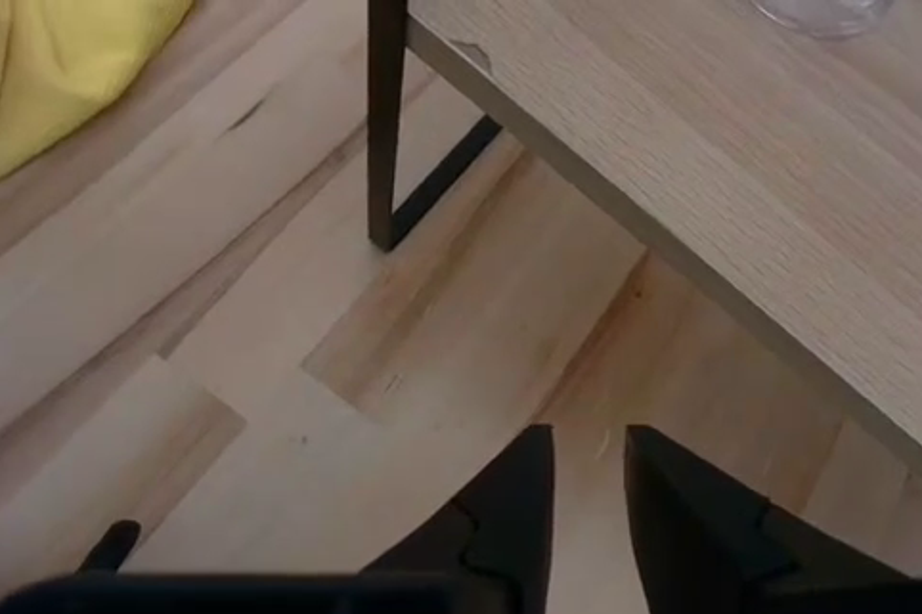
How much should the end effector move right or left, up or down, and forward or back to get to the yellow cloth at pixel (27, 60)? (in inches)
Left: 8.5 inches; up: 3.2 inches; forward: 6.9 inches

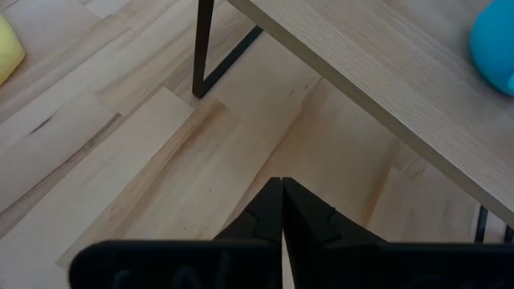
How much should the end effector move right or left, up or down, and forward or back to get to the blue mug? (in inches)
Right: 6.1 inches; up: 2.5 inches; forward: 4.0 inches

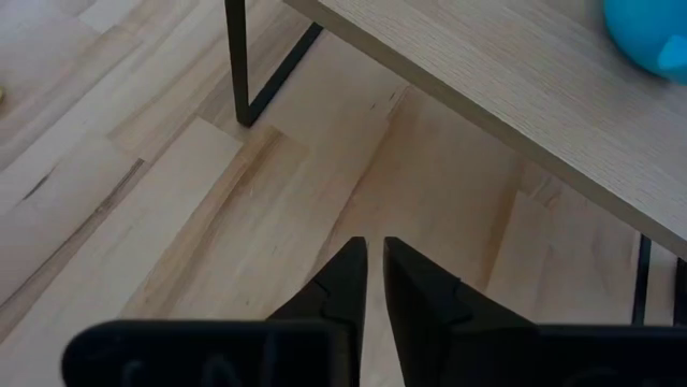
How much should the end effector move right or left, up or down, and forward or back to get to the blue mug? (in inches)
Right: 5.5 inches; up: 3.1 inches; forward: 3.8 inches

